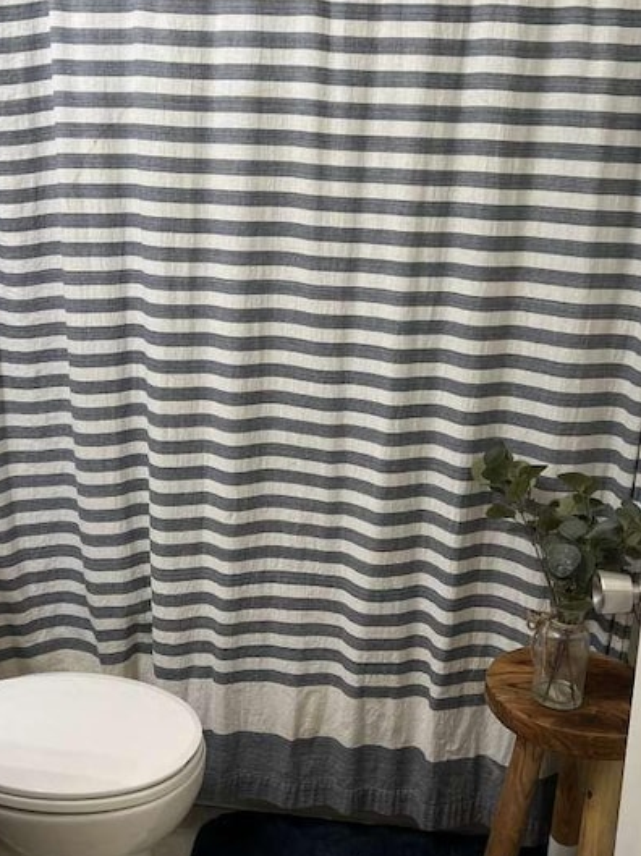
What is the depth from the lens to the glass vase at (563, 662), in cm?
173.1
